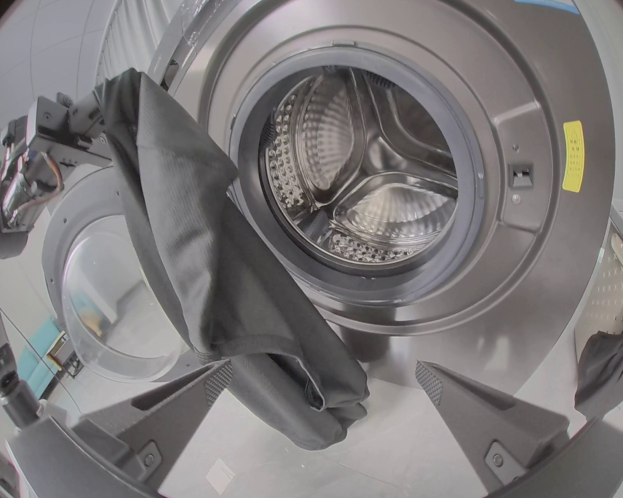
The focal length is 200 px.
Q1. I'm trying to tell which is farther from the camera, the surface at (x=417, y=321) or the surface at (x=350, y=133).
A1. surface at (x=350, y=133)

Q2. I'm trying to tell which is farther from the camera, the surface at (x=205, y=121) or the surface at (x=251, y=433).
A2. surface at (x=251, y=433)

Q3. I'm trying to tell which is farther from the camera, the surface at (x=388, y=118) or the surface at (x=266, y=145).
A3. surface at (x=388, y=118)

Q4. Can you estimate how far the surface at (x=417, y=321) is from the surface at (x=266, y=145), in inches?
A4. 14.0

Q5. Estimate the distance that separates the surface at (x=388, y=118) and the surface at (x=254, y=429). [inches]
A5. 33.6

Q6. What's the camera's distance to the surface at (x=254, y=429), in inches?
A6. 16.3

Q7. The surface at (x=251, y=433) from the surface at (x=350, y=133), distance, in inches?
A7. 32.8

